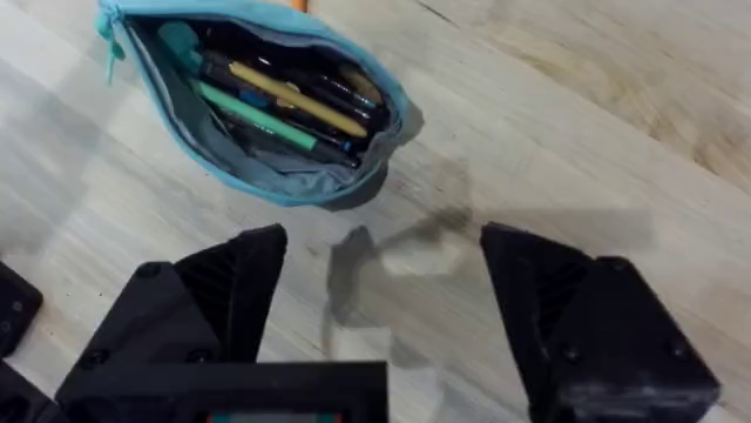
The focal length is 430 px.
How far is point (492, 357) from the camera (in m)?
0.325
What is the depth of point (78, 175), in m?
0.374
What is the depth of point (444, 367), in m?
0.329
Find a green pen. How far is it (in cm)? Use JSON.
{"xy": [254, 115], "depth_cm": 31.4}
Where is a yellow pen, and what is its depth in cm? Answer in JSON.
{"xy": [293, 100], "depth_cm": 31.5}
